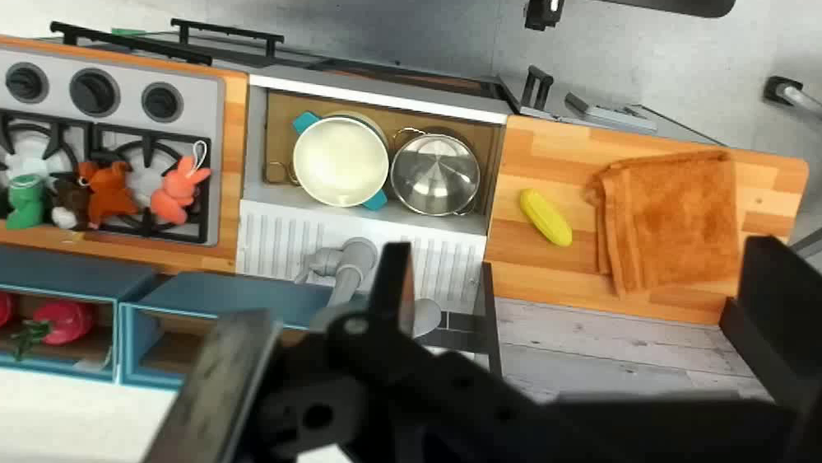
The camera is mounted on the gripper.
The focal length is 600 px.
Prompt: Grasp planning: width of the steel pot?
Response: 12.4 cm

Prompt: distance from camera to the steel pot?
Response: 83.4 cm

